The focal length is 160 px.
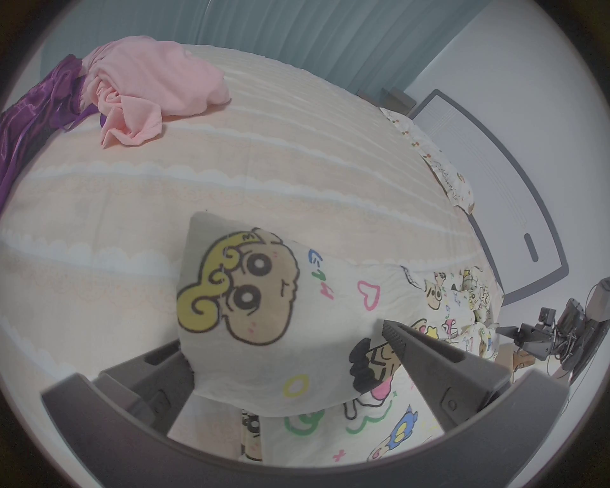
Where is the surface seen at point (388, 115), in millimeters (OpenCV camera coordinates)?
(511, -775, 764)

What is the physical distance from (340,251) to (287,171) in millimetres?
95

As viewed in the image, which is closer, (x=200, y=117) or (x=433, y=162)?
(x=200, y=117)

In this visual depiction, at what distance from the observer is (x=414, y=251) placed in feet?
0.660

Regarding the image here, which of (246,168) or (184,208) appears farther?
(246,168)

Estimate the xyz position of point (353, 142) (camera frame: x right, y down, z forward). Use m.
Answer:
(0.097, -0.197, 0.282)

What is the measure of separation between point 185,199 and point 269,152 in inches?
4.04

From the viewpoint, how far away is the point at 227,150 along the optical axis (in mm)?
138

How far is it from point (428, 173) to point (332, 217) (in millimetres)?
671

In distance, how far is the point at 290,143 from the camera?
186 millimetres

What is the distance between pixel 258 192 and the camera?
5.17 inches

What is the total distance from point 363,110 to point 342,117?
1.409 feet

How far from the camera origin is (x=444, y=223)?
340 mm

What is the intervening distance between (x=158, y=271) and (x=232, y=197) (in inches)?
2.92

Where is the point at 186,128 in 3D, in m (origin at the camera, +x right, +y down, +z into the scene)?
(-0.124, -0.122, 0.129)

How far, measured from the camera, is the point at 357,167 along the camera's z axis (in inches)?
9.12

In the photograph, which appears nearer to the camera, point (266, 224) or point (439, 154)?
point (266, 224)

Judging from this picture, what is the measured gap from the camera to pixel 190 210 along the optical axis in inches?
3.97

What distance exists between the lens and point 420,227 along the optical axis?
0.801 feet

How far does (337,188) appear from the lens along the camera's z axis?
0.180 meters

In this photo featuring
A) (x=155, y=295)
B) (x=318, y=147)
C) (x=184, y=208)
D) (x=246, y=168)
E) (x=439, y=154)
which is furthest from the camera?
(x=439, y=154)

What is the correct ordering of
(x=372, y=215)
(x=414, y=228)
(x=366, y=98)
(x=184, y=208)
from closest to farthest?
(x=184, y=208) → (x=372, y=215) → (x=414, y=228) → (x=366, y=98)

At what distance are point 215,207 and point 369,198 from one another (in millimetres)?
180
